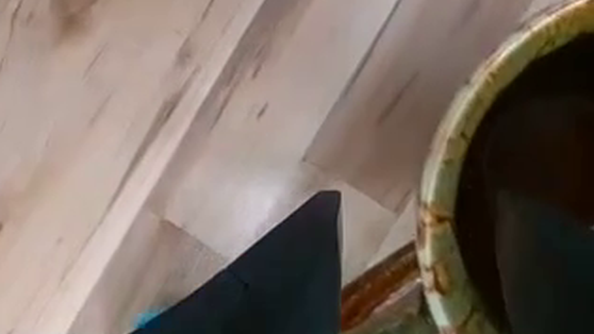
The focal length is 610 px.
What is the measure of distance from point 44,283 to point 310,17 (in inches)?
5.96

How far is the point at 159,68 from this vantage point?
24.6 centimetres

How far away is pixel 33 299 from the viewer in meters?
0.265

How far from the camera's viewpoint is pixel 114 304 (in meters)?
0.260

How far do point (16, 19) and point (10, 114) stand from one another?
0.038 m

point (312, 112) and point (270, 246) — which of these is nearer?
point (270, 246)

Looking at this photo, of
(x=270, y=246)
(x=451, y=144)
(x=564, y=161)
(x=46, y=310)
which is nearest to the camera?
(x=270, y=246)

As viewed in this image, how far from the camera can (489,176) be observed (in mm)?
221

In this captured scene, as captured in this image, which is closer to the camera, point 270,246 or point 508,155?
point 270,246

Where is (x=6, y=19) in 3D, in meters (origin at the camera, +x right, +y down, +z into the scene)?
(-0.116, -0.060, 0.255)

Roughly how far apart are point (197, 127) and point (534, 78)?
0.425ft

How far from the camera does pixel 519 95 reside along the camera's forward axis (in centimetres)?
21.5

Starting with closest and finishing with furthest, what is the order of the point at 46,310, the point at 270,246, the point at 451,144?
the point at 270,246
the point at 451,144
the point at 46,310

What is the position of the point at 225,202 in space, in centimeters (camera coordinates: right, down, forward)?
(-2.7, 1.3, 24.7)

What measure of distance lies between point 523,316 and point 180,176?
0.178 meters

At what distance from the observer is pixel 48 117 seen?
0.840 ft

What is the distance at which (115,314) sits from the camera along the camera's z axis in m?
0.260

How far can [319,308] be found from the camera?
0.265ft

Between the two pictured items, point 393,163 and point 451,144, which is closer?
point 451,144

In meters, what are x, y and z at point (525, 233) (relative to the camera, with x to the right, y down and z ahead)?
(0.034, 0.010, 0.089)

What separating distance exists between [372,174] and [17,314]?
0.509ft

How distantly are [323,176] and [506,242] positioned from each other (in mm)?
144

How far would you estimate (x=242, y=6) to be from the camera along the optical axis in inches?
9.37
